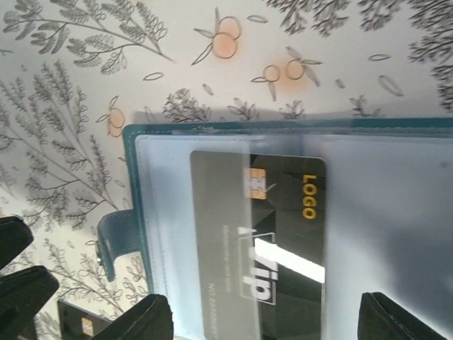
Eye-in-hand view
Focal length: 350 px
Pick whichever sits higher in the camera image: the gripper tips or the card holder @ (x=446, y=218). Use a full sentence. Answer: The card holder @ (x=446, y=218) is higher in the camera image.
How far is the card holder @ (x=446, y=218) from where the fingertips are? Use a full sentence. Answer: The card holder @ (x=446, y=218) sits 64 millimetres from the gripper's fingertips.
